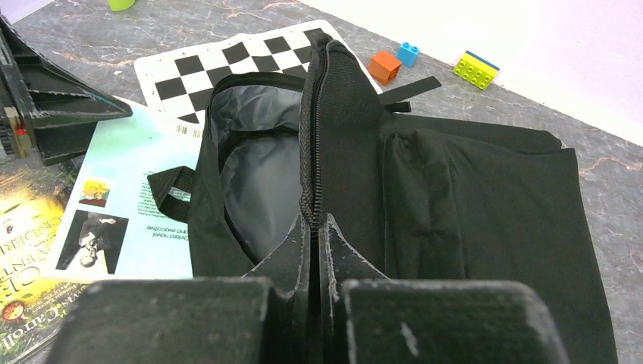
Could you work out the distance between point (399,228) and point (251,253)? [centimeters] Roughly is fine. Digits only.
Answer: 16
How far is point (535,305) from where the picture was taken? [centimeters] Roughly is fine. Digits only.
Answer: 3
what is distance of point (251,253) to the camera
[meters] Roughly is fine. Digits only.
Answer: 0.34
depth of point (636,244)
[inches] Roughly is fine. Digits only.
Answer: 18
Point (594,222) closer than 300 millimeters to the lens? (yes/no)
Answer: no
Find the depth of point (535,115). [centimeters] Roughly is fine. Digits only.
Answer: 55
